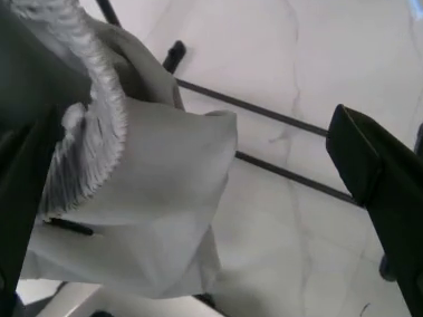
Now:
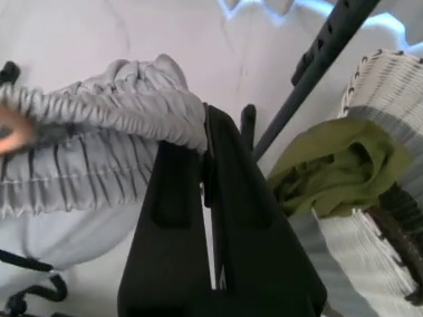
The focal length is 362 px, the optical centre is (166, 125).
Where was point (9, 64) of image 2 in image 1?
[178, 43]
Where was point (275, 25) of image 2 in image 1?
out of view
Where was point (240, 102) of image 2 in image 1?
[421, 113]
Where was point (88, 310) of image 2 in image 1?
[220, 292]
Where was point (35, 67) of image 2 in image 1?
[199, 50]
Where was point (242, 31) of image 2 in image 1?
out of view
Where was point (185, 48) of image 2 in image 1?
[361, 47]
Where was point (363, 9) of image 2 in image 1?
out of view
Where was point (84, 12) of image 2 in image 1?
[254, 0]
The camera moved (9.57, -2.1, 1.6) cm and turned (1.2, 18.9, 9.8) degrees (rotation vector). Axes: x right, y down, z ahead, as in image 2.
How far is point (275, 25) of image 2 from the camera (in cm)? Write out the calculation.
Match in image 1: out of view, so can't triangulate
Depth by eye ≈ 120.8 cm
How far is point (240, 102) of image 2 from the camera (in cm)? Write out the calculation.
Match in image 1: (421, 113)
Lens distortion: too large to triangulate
Depth by eye ≈ 106.8 cm
